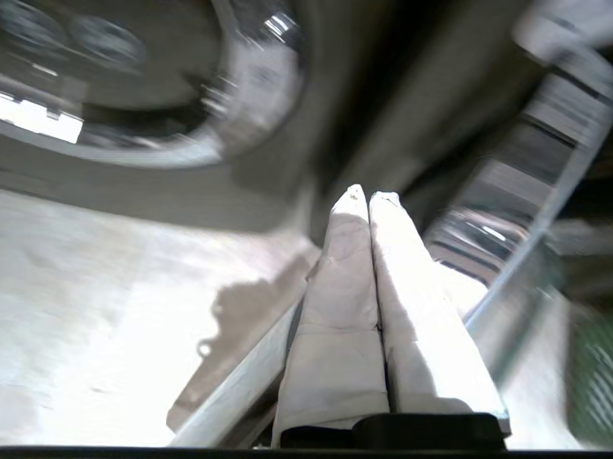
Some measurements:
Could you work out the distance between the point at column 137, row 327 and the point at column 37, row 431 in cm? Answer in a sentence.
The real-world distance between the point at column 137, row 327 and the point at column 37, row 431 is approximately 24.5 cm.
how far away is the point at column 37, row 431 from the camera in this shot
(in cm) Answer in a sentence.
The distance from the camera to the point at column 37, row 431 comes out to 79.4 cm.
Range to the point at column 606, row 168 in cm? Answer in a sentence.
The range from the camera to the point at column 606, row 168 is 58.8 cm.
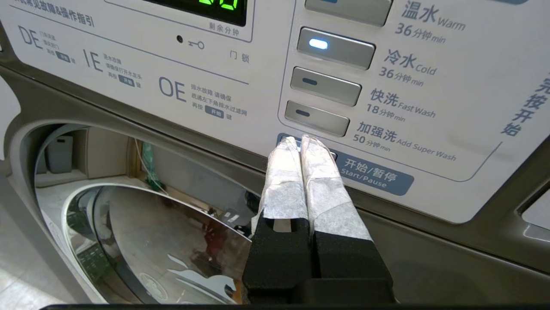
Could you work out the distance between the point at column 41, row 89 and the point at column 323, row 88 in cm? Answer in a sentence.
The real-world distance between the point at column 41, row 89 and the point at column 323, row 88 is approximately 20.5 cm.
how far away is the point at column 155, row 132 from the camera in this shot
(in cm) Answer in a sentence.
The distance from the camera to the point at column 155, row 132 comes out to 17.3 cm.
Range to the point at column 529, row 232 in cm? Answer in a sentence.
The range from the camera to the point at column 529, row 232 is 12.2 cm.
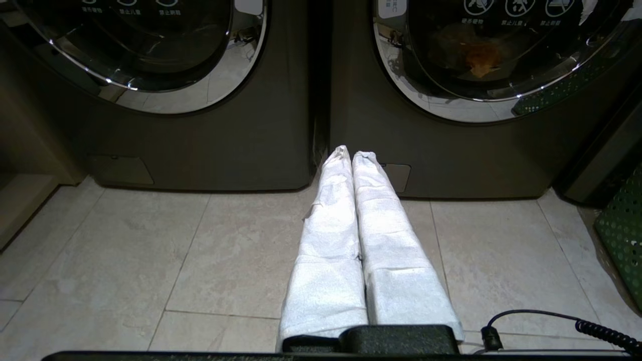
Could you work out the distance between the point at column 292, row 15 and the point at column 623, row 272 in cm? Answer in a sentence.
The real-world distance between the point at column 292, row 15 and the point at column 623, row 272 is approximately 96.4 cm.
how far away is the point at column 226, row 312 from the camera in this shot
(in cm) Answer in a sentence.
The distance from the camera to the point at column 226, row 312 comes out to 74.8 cm.
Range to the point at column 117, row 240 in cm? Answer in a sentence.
The range from the camera to the point at column 117, row 240 is 88.0 cm.
